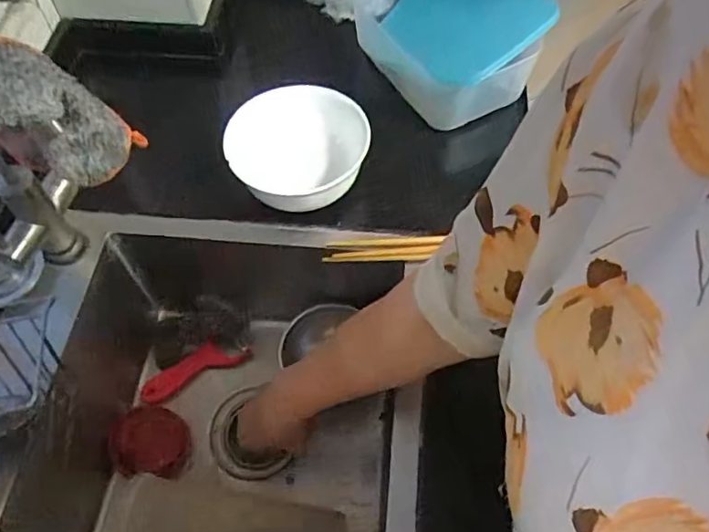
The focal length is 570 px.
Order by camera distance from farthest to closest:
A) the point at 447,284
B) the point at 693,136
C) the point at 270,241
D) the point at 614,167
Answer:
the point at 270,241, the point at 447,284, the point at 614,167, the point at 693,136

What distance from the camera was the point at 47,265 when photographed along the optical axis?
0.592 m

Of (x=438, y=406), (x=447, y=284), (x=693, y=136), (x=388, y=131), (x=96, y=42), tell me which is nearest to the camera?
(x=693, y=136)

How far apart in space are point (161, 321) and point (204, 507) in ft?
0.848

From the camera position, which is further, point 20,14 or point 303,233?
point 20,14

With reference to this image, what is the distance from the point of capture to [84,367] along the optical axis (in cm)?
70.9

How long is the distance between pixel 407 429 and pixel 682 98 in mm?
339

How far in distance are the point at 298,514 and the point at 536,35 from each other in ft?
1.831

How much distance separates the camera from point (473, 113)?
2.240ft

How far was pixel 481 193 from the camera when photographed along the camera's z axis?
0.341 meters

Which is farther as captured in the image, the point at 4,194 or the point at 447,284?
the point at 4,194

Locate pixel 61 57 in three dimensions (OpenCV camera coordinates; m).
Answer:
(-0.401, -0.284, 0.779)

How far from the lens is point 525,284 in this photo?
299 mm

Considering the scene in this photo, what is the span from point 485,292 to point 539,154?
0.278 feet

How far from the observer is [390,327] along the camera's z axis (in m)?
0.444

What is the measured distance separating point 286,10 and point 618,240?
695 mm

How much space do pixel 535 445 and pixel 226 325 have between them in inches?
20.93

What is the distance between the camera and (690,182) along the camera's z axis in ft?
0.715

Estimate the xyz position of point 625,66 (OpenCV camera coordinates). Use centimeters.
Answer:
(10.8, -8.0, 23.5)

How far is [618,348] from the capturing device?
24.7 cm

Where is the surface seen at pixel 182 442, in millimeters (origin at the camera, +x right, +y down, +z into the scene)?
(-216, 220, 696)

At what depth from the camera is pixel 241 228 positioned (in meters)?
0.618

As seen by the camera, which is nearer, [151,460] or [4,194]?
[4,194]
